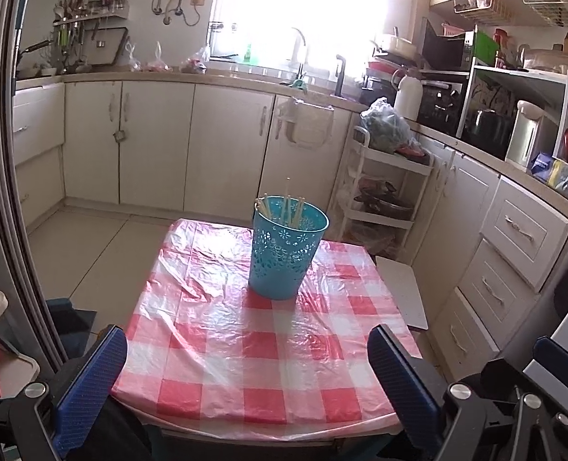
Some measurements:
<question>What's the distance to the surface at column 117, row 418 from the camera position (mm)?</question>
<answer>255 mm</answer>
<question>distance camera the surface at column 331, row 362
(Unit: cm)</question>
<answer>43.8 cm</answer>
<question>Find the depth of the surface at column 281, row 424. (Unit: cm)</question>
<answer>32.6 cm</answer>
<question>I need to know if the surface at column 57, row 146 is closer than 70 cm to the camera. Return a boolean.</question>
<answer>false</answer>
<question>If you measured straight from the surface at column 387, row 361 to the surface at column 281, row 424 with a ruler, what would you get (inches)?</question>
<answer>12.1 in</answer>
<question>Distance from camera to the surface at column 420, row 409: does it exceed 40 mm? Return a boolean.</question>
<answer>true</answer>
